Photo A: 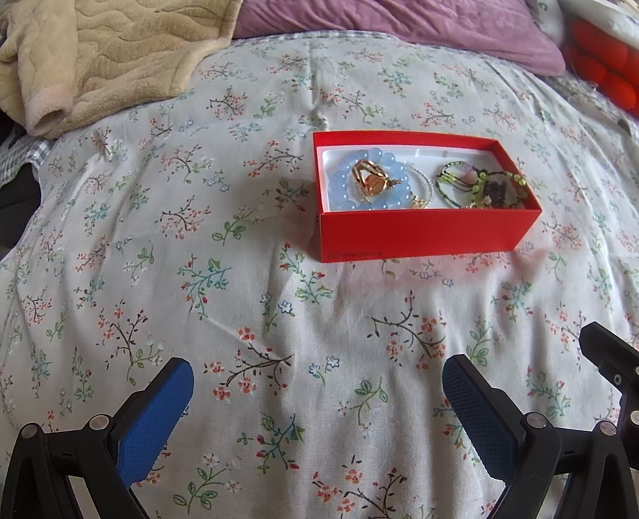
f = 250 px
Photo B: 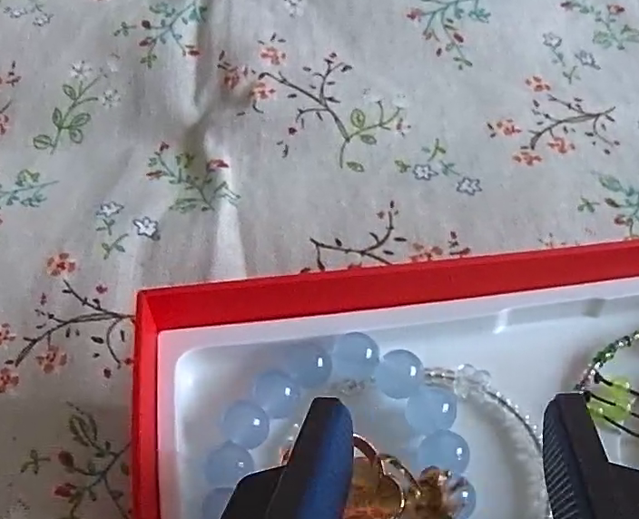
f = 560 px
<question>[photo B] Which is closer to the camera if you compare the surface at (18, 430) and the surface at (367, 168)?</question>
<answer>The surface at (18, 430).</answer>
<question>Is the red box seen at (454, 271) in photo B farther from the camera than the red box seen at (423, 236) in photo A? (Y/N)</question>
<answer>N.</answer>
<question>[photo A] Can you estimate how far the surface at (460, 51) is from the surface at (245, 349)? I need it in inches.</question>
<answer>About 26.6 inches.</answer>
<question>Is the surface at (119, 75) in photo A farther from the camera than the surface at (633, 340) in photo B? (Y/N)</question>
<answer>Y.</answer>
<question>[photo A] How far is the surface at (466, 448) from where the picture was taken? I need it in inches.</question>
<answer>About 5.8 inches.</answer>
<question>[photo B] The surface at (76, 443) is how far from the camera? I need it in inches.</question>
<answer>About 7.3 inches.</answer>
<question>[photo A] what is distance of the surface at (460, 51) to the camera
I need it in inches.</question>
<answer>About 17.5 inches.</answer>
